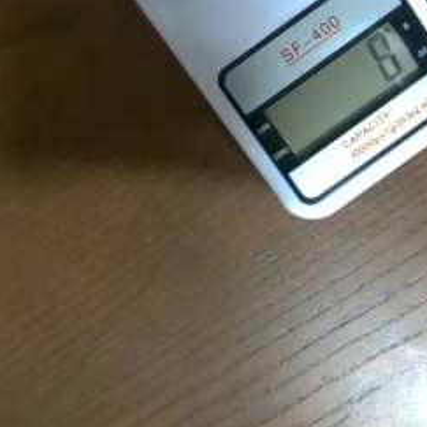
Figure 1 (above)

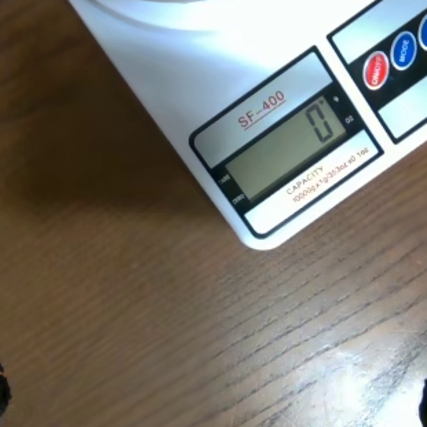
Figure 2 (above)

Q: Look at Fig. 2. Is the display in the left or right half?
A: right
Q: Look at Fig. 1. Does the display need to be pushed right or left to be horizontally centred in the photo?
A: left
